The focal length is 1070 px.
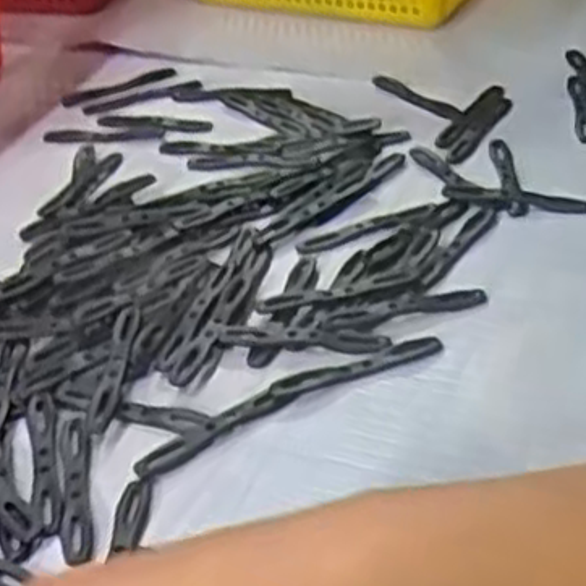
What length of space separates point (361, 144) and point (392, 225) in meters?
0.078

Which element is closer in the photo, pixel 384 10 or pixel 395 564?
pixel 395 564

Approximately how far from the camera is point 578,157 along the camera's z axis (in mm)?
515

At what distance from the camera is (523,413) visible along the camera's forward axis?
38.8 centimetres

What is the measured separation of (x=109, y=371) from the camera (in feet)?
1.411

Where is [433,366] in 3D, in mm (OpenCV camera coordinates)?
(54, 29, 413)

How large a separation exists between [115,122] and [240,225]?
141 millimetres

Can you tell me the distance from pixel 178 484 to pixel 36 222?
19.2 cm

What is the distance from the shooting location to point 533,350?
40.8cm

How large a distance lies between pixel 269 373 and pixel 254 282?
0.168 feet

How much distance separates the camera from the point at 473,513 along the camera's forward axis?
0.229m

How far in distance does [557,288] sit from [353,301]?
0.279 ft

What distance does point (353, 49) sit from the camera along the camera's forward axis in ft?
2.122

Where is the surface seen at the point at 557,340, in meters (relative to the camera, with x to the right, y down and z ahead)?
(0.103, 0.019, 0.410)

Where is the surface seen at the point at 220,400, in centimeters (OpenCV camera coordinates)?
(-2.7, 4.1, 41.4)

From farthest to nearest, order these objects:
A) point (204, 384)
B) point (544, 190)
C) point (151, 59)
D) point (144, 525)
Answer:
point (151, 59), point (544, 190), point (204, 384), point (144, 525)

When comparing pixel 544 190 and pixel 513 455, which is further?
pixel 544 190

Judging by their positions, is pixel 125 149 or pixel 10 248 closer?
pixel 10 248

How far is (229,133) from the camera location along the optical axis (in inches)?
22.84

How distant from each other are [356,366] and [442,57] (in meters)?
0.263

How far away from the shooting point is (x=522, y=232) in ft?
1.549

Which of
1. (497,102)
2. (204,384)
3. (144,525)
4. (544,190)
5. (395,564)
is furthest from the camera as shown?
(497,102)

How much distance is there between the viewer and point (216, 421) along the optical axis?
0.399m
